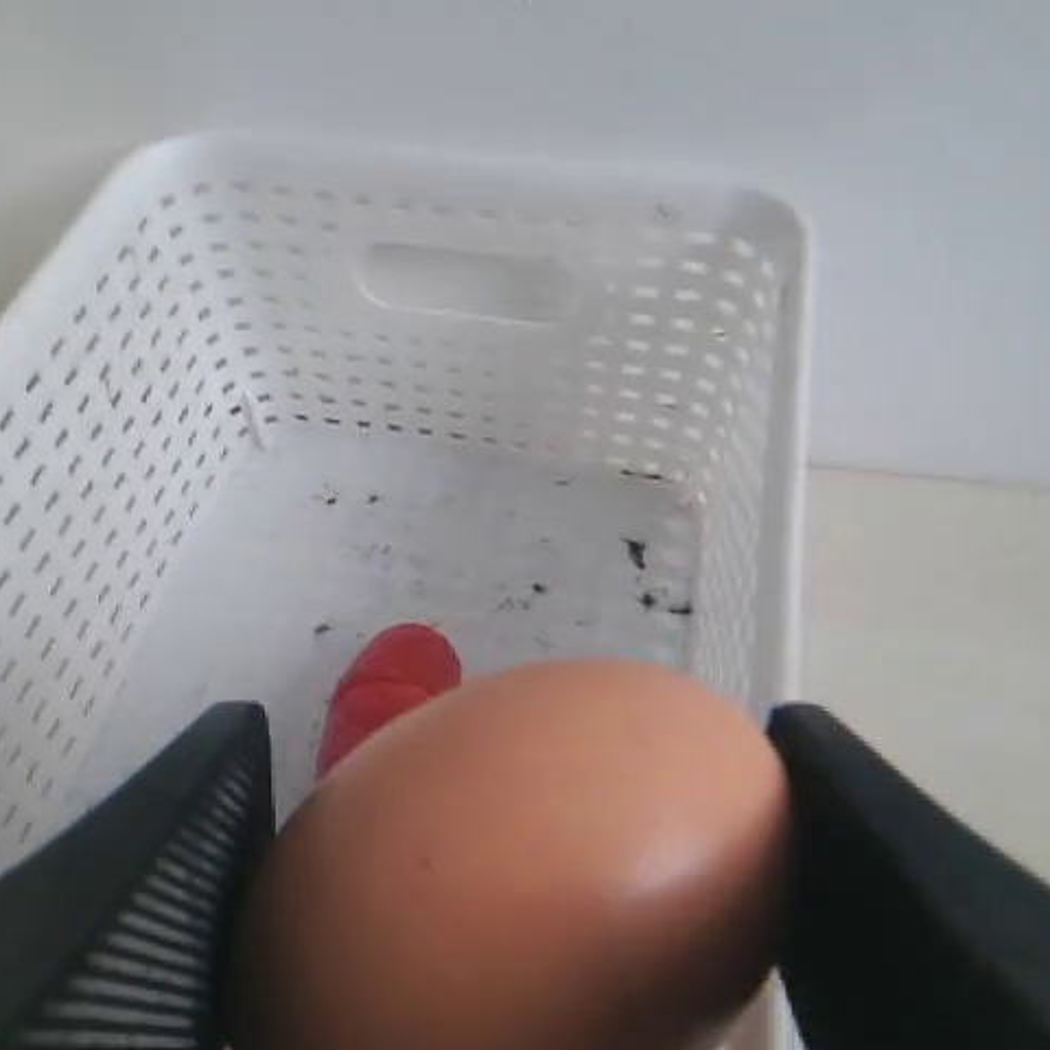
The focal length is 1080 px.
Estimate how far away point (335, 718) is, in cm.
21.0
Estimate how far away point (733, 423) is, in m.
0.24
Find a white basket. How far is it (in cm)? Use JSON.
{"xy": [307, 399], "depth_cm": 28.4}
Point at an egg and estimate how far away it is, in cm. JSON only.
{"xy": [541, 865], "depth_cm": 8.7}
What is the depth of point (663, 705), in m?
0.10
